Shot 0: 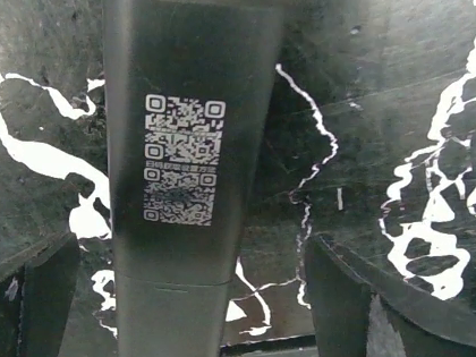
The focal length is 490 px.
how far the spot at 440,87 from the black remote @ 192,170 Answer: 6.8 centimeters
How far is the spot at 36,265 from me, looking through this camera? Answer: The camera is 11.3 centimeters from the spot at 36,265.
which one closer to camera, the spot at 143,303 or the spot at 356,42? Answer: The nearer one is the spot at 356,42.
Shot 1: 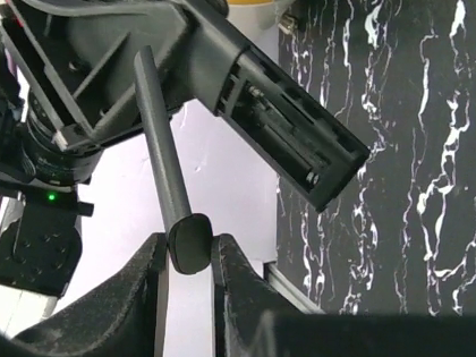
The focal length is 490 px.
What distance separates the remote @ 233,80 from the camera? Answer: Roughly 19.3 centimeters from the viewpoint.
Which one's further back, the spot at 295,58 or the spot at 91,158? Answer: The spot at 295,58.
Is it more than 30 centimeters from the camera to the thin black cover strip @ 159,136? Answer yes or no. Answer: no
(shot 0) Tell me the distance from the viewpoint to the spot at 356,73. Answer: The spot at 356,73 sits about 12.7 centimeters away.
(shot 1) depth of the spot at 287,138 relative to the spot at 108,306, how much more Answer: Depth difference is 10.0 centimeters.
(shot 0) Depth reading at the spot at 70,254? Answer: That's 14.1 centimeters.
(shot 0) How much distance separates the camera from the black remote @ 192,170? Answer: Depth: 12.7 centimeters.
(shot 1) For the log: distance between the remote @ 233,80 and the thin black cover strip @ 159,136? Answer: 4.3 centimeters
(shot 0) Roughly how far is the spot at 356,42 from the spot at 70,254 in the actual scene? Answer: I'd say 9.7 centimeters.
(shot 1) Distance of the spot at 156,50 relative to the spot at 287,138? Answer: ~6.9 centimeters
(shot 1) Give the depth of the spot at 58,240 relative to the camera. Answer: I'd estimate 33.7 centimeters.
